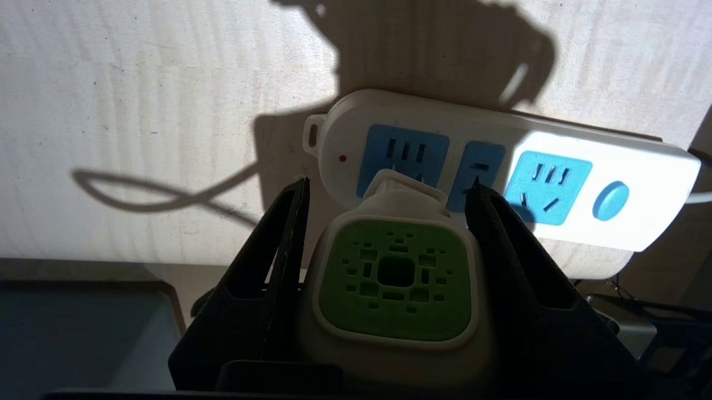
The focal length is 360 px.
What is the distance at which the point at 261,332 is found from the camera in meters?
0.068

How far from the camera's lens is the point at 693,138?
0.193 meters

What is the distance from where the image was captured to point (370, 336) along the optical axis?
0.074 meters

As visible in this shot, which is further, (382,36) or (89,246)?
(89,246)

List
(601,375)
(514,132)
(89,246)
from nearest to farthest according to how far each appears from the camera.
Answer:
(601,375), (514,132), (89,246)

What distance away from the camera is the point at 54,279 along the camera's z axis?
22.7cm

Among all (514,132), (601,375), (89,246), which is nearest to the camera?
(601,375)

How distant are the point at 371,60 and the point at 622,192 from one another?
0.132m

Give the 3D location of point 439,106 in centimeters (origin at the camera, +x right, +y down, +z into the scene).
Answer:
(3.8, -4.4, 16.2)

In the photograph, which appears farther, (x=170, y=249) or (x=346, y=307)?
(x=170, y=249)

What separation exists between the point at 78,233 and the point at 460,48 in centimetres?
22.9

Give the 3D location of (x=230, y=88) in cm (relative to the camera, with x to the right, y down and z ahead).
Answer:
(-6.0, -5.6, 17.3)

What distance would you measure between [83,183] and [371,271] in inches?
7.27

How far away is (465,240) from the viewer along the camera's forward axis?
0.091 metres

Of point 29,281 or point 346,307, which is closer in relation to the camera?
point 346,307

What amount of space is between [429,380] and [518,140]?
4.74 inches

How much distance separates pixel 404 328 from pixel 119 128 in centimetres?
17.5

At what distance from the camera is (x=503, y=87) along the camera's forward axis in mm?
177

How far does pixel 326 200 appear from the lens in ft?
0.651

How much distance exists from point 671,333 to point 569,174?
0.515m

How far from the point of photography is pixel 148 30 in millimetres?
160

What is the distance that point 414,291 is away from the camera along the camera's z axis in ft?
0.265

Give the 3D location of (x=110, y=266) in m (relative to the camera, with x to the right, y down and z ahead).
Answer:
(-0.150, 0.037, 0.220)
